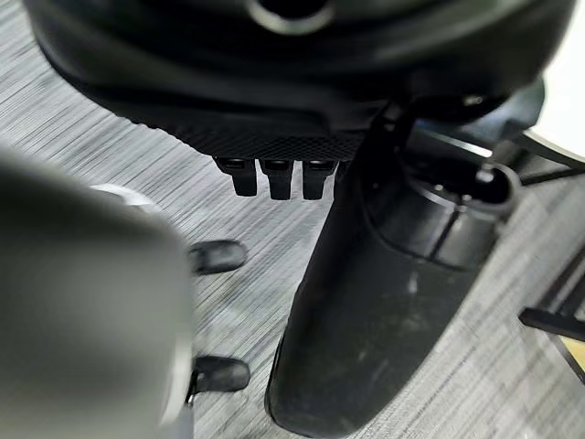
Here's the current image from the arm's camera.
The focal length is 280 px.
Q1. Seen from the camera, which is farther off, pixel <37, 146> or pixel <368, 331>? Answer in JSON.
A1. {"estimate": "pixel <37, 146>"}

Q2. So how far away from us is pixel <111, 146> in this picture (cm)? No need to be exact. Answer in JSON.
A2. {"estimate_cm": 56}

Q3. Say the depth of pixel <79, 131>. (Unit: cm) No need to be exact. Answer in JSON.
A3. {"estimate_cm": 55}

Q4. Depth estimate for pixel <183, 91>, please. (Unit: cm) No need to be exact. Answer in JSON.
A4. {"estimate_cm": 5}

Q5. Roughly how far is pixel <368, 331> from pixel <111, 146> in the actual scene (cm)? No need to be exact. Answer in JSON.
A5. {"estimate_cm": 67}

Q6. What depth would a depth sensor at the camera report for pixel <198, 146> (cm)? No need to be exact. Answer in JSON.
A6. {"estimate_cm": 8}

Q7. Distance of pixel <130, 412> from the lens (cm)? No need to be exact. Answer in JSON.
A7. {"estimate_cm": 12}

